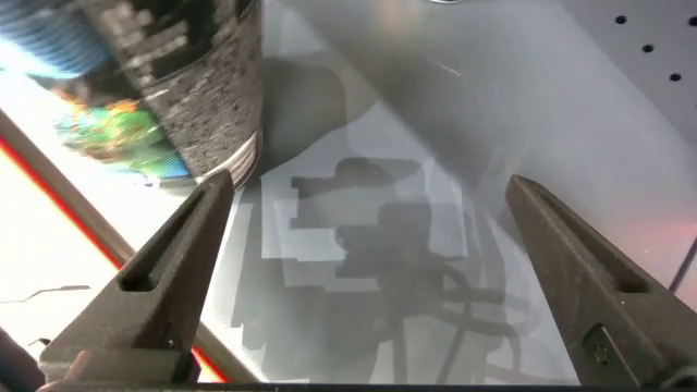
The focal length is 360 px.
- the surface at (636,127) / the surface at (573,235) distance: 0.208 meters.
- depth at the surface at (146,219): 0.161 meters.
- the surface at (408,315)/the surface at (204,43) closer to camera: The surface at (204,43).
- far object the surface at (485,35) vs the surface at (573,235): The surface at (485,35).
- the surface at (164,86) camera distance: 0.072 meters.
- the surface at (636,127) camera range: 0.238 meters.
